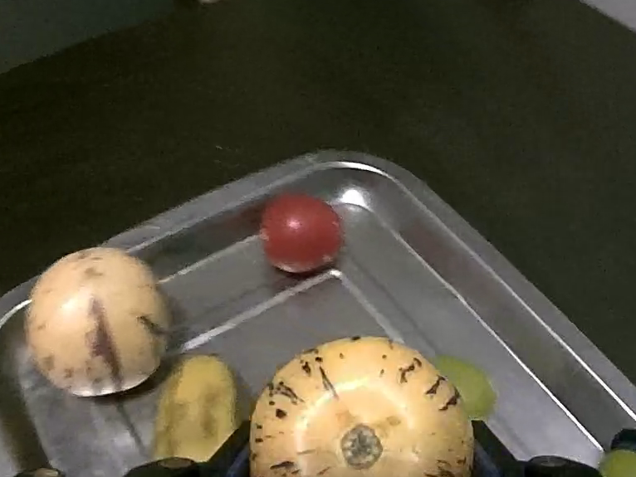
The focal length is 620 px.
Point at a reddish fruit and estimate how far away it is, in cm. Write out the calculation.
Position in the image: (302, 231)
Endpoints: (261, 233), (341, 233)
Apparent size = 341 - 261 = 80 px
Real size ≈ 3.1 cm
Depth = focal length * real size / apparent size = 620 * 3.1 / 80 = 24.0 cm
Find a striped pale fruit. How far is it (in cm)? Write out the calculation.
Position in the image: (362, 440)
Endpoints: (250, 454), (472, 454)
Apparent size = 472 - 250 = 222 px
Real size ≈ 4.9 cm
Depth = focal length * real size / apparent size = 620 * 4.9 / 222 = 13.7 cm
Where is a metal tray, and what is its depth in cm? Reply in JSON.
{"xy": [418, 275], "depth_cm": 25.5}
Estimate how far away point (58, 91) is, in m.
0.324
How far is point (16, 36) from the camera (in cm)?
85.7
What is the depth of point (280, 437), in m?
0.128
